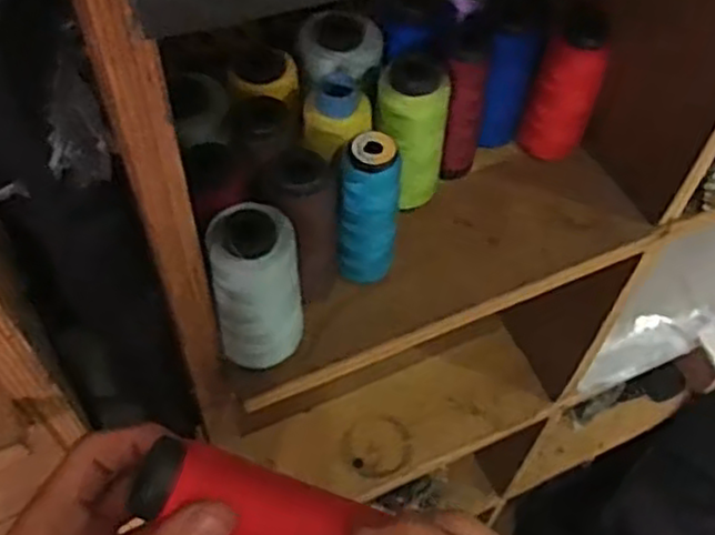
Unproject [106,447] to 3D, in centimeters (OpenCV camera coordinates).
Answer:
(-9.9, 7.1, 30.1)

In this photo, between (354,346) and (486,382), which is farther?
(486,382)

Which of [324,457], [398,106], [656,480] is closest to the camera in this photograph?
[398,106]

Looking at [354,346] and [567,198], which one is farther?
[567,198]

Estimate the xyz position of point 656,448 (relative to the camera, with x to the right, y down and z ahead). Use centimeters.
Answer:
(40.2, 24.4, 104.3)

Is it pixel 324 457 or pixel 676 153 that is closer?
pixel 676 153

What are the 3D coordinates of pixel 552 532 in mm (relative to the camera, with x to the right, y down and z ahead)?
(307, 417, 1217)

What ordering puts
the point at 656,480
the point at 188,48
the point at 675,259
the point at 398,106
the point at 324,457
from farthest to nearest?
the point at 656,480, the point at 675,259, the point at 324,457, the point at 188,48, the point at 398,106

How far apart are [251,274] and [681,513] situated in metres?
0.816

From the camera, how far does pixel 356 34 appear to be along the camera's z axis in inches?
19.63

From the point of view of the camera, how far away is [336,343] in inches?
19.78

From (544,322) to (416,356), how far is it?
0.446 feet

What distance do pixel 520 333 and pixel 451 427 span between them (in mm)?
121

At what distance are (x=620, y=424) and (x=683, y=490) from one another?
131 mm

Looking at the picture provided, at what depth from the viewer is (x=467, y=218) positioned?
1.809 feet

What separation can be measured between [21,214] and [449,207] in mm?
298

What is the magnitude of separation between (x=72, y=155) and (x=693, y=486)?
923mm

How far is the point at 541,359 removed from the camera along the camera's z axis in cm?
79.9

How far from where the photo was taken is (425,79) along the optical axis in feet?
1.535

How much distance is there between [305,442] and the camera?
76.5 centimetres

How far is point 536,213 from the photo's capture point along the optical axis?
0.560m

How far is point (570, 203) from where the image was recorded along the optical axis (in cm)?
56.5

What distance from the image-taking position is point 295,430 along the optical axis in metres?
0.771
